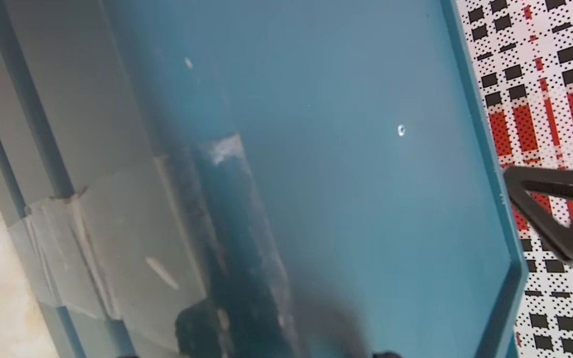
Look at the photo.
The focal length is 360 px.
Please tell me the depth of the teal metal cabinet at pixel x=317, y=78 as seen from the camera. It's roughly 4.1 inches from the lens.
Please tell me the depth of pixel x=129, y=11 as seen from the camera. It's roughly 2.5 inches from the lens.
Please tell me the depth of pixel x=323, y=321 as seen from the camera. It's roughly 3.5 inches from the lens.
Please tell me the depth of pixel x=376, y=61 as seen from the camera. It's roughly 5.3 inches from the lens.
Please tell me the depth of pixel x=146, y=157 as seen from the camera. It's roughly 2.7 inches from the lens.
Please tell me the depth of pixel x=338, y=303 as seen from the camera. It's roughly 3.8 inches from the lens.
